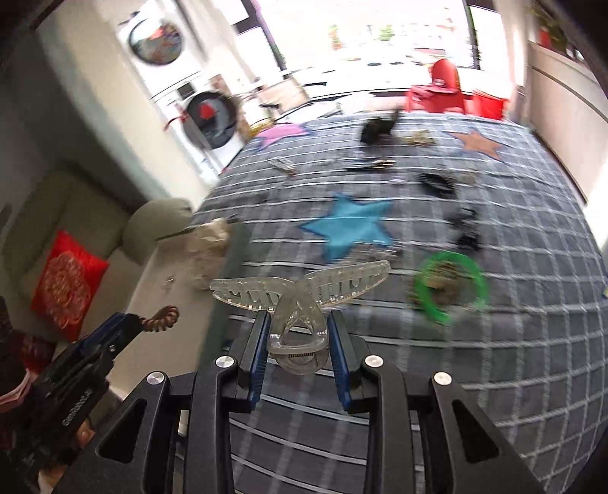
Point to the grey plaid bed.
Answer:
(494, 361)

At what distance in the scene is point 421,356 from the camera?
6.99 inches

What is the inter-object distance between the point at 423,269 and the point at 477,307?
2.82 inches

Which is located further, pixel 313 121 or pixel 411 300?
pixel 313 121

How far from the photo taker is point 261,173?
1.494ft

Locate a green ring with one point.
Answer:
[452,287]

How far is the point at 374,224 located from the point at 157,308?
0.347 metres

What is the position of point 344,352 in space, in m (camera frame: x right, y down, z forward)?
(0.017, 0.034, 0.081)

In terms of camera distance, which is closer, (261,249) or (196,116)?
(261,249)

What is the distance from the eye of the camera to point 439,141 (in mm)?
346

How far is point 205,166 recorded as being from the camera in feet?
4.281

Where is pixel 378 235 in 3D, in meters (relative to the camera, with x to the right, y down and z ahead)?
(0.098, -0.030, 0.272)

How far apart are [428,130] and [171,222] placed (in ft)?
2.298

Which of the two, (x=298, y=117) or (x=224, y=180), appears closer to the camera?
(x=224, y=180)

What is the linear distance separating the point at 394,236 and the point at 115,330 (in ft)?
0.975

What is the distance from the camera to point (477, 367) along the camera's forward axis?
14.8 cm

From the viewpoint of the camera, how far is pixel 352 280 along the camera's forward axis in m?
0.130

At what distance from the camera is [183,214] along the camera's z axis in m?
0.625

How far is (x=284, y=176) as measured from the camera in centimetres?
41.7
